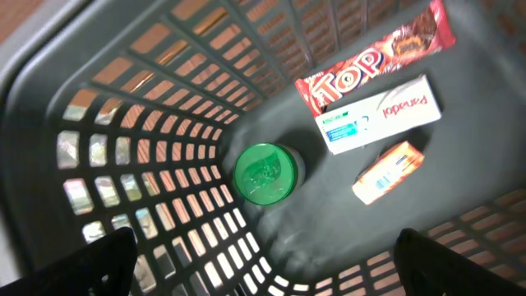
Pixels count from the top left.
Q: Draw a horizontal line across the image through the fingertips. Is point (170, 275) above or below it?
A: below
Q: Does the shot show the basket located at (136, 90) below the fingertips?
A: no
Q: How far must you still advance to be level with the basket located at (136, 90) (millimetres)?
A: 138 millimetres
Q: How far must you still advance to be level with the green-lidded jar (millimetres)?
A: 167 millimetres
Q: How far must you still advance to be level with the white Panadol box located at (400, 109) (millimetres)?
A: 212 millimetres
